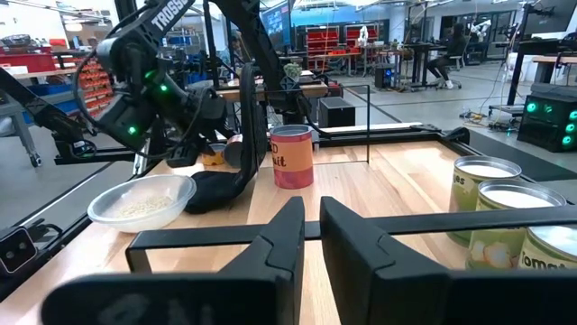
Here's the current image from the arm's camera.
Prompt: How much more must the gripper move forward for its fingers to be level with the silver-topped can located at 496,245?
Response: Approx. 14.0 centimeters.

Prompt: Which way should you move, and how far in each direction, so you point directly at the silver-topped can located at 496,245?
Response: The offset is 19.3 centimeters to the right and 11.8 centimeters down.

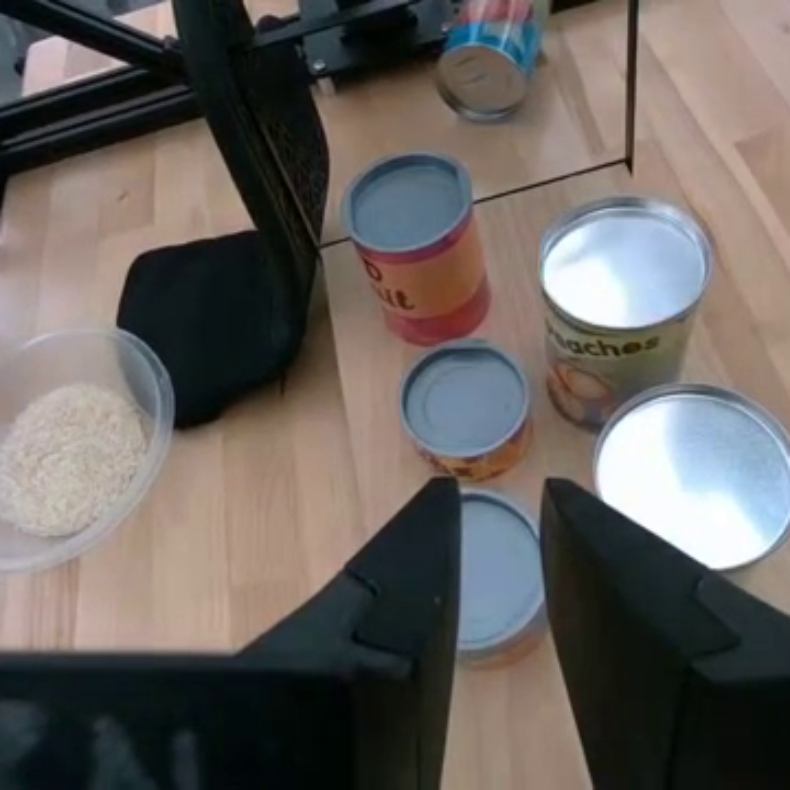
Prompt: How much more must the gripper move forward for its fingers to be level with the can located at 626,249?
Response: Approx. 19.9 centimeters.

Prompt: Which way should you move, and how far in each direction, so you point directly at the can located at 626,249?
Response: The offset is 7.0 centimeters to the right and 0.9 centimeters up.

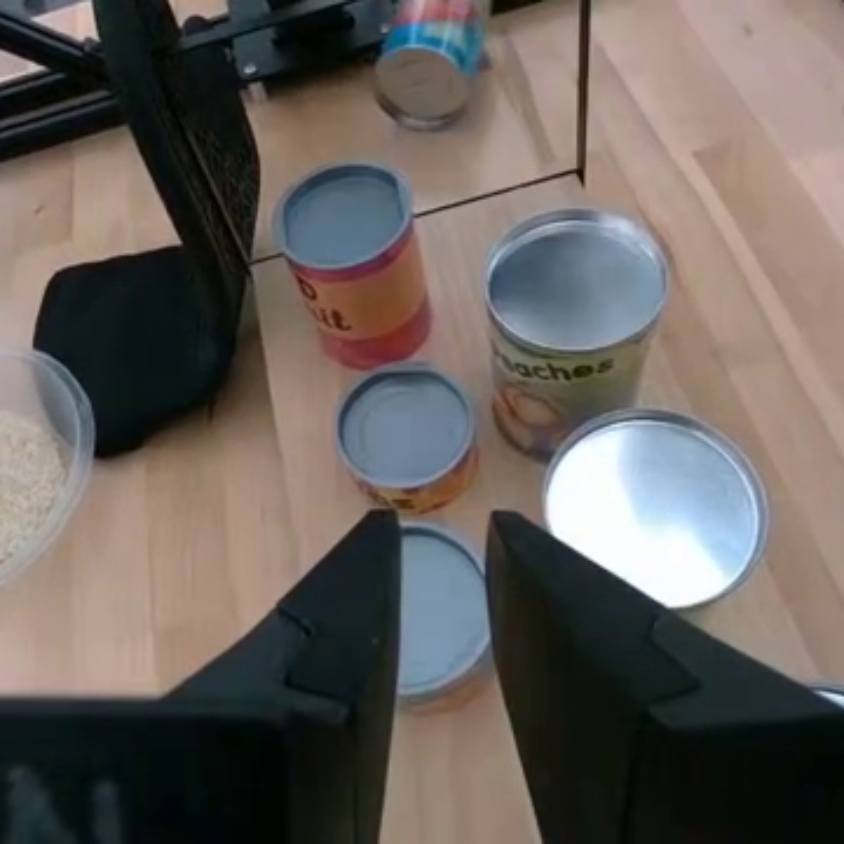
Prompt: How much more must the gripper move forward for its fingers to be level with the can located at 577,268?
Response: Approx. 19.8 centimeters.

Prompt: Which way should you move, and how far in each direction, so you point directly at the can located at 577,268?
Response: The offset is 7.0 centimeters to the right and 0.8 centimeters up.

